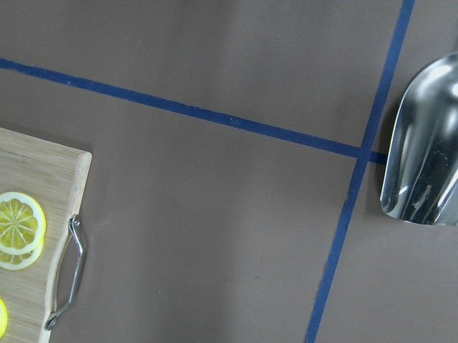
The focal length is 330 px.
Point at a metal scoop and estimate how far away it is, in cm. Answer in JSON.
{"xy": [422, 150], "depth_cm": 28.1}
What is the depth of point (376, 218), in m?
0.31
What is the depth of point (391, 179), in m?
0.29
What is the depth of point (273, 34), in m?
0.30
